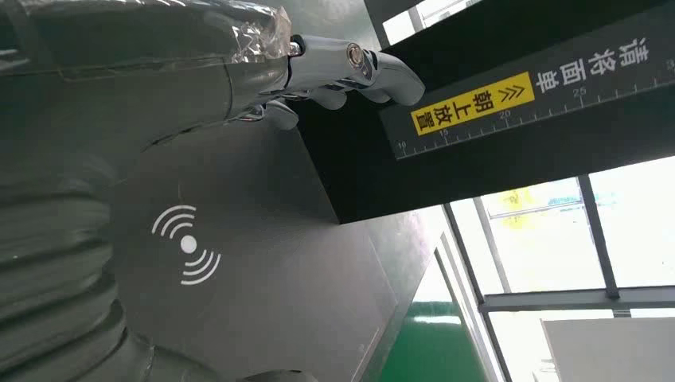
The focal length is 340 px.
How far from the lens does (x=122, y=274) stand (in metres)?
0.206

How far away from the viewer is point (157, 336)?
215 millimetres

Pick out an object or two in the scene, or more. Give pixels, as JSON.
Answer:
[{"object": "yellow label", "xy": [470, 103]}]
